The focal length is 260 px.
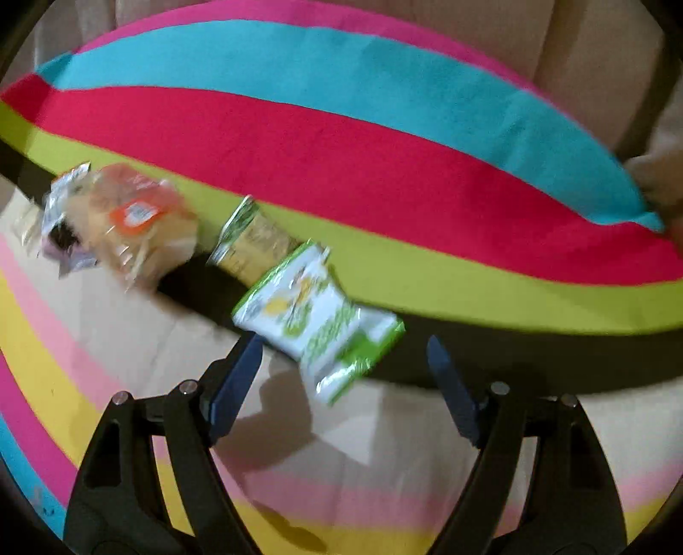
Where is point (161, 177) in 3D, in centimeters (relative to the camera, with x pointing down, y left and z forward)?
(-6.7, 13.7, 15.4)

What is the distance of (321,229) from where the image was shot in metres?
0.157

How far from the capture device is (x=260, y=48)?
131 mm

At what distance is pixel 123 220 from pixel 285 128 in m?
0.112

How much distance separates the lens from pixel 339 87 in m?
0.138

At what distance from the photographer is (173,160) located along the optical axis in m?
0.154

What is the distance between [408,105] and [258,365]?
6.54 inches

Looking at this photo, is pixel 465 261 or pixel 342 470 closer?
pixel 342 470

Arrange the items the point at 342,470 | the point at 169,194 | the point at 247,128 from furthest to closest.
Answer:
the point at 247,128
the point at 169,194
the point at 342,470

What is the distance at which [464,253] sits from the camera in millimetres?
153

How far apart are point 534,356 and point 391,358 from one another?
8.3 centimetres

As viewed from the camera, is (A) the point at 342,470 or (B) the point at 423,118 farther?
(B) the point at 423,118

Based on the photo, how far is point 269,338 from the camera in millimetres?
122

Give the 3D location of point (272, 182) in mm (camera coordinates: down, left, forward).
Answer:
(-53, 46, 156)

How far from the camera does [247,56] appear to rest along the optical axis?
5.25 inches

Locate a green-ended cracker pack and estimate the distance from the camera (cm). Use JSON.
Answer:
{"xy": [256, 239], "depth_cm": 14.6}

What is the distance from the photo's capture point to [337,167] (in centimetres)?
15.2

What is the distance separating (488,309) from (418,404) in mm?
67

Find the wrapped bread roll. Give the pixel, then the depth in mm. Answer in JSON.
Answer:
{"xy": [137, 218], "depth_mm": 99}
